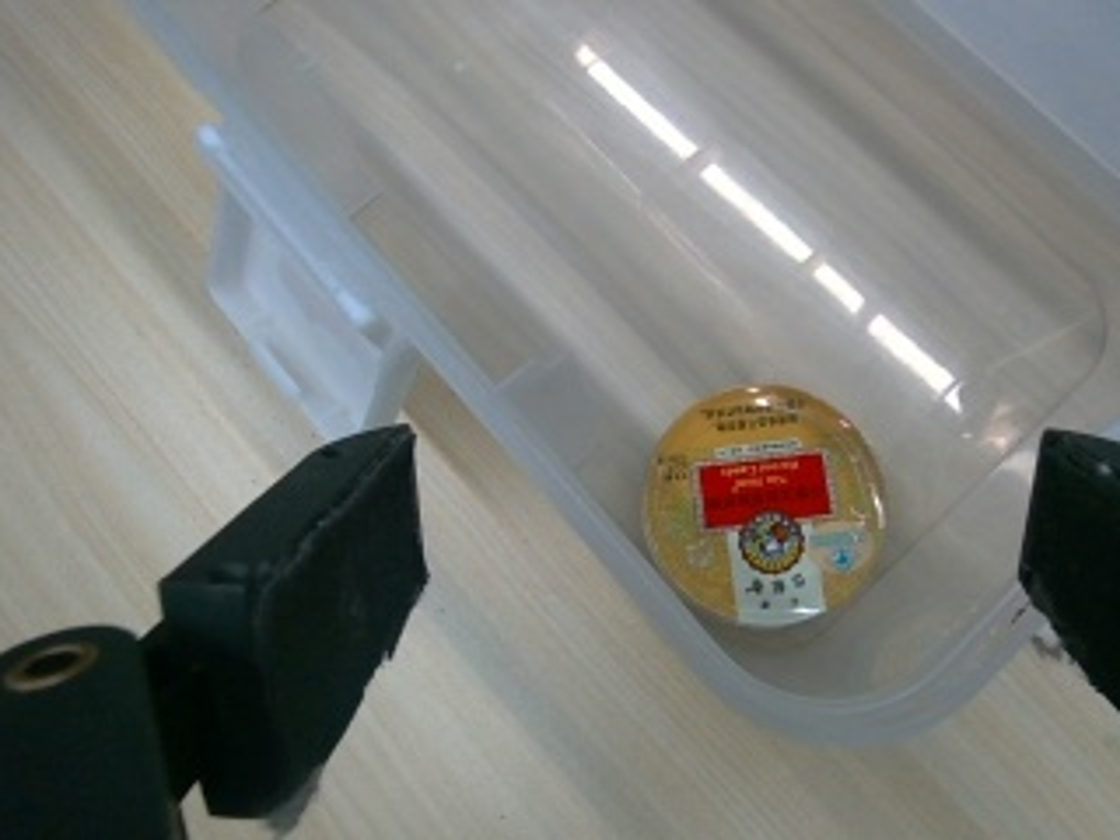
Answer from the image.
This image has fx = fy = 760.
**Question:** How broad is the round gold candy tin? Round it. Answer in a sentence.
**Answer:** The width of the round gold candy tin is 3 inches.

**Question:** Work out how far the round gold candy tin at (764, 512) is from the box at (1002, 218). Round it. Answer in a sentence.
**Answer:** From the round gold candy tin at (764, 512) to the box at (1002, 218) it is 6 inches.

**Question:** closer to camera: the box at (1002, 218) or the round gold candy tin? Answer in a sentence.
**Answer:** For the box at (1002, 218) versus the round gold candy tin, closer to the camera is the round gold candy tin.

